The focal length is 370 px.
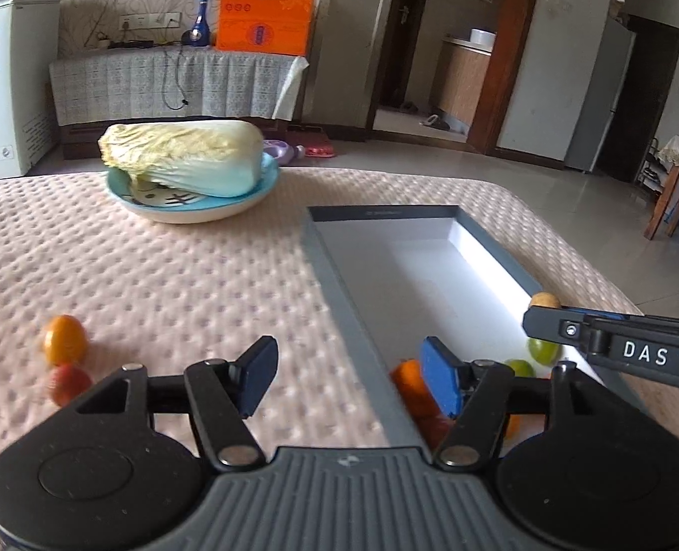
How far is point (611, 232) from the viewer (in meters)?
1.916

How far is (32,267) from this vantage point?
0.259 m

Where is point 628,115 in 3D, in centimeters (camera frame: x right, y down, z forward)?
(281.7, -152.9, 259.3)

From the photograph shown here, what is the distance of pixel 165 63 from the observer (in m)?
1.289

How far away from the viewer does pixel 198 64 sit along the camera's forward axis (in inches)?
52.51

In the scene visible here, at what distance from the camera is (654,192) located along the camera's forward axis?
2805 millimetres

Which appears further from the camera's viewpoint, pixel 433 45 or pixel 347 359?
pixel 433 45

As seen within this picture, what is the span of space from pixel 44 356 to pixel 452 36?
373.7 centimetres

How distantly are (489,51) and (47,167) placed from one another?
304.3cm

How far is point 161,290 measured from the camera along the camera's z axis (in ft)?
0.906

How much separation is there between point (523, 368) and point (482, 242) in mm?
160

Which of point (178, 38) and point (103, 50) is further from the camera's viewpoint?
point (178, 38)

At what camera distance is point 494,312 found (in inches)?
12.46

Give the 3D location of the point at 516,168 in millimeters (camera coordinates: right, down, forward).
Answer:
(1304, -783, 2461)

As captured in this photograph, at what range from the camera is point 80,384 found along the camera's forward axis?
17.2 centimetres

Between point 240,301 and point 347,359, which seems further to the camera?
point 240,301

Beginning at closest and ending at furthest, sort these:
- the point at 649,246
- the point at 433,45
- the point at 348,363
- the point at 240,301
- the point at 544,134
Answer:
1. the point at 348,363
2. the point at 240,301
3. the point at 649,246
4. the point at 544,134
5. the point at 433,45

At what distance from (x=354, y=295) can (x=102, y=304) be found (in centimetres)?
20.6

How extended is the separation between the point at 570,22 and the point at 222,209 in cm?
290.9

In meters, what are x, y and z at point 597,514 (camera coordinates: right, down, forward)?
(0.040, 0.039, 0.039)

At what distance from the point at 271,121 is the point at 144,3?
1.024 metres

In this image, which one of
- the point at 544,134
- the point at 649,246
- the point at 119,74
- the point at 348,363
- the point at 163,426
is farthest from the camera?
the point at 544,134

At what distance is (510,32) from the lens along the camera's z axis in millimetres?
1951
